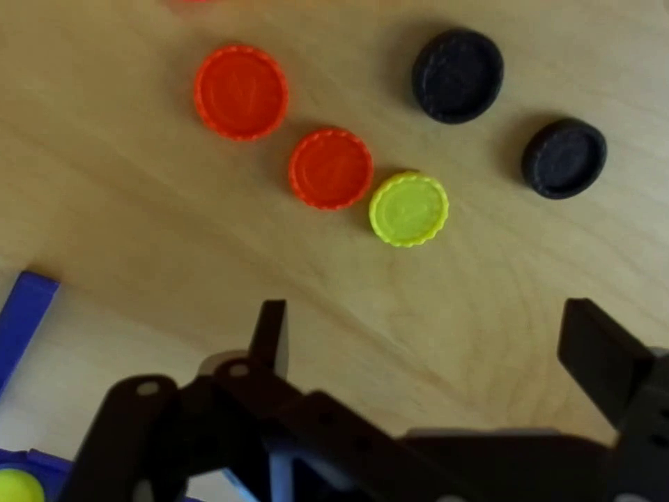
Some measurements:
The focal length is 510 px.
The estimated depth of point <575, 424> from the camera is 11.7 inches.
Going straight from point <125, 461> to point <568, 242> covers 8.0 inches.
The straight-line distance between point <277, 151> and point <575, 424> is 9.3 inches.
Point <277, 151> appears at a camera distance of 7.6 inches.
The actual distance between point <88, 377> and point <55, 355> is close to 0.7 inches.
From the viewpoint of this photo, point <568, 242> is 9.0 inches away.
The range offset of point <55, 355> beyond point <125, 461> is 5.8 inches.
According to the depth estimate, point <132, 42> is 6.6 inches from the camera.
